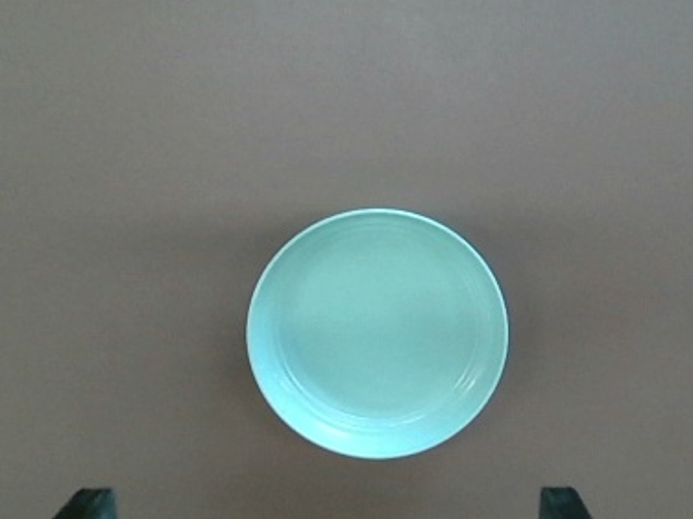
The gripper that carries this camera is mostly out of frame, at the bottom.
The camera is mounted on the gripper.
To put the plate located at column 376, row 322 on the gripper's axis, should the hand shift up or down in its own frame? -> Down
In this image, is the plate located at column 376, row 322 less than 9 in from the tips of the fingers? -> No
